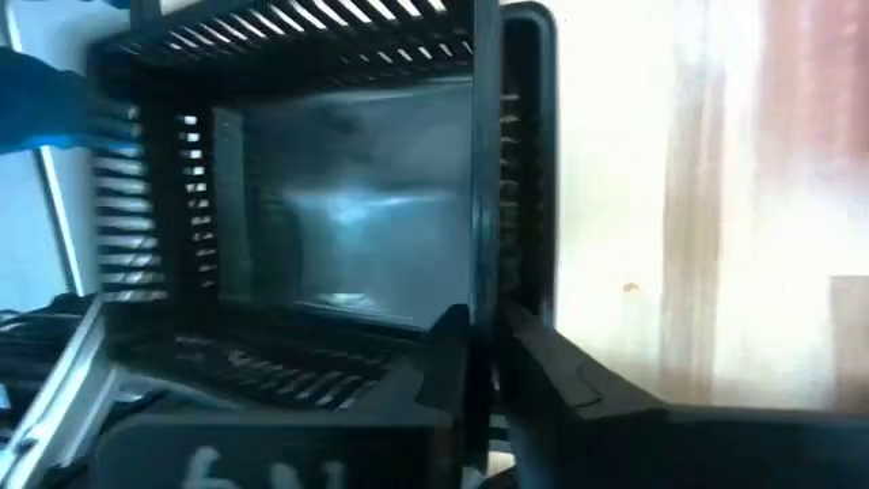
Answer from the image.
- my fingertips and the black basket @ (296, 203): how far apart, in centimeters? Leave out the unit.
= 14.6
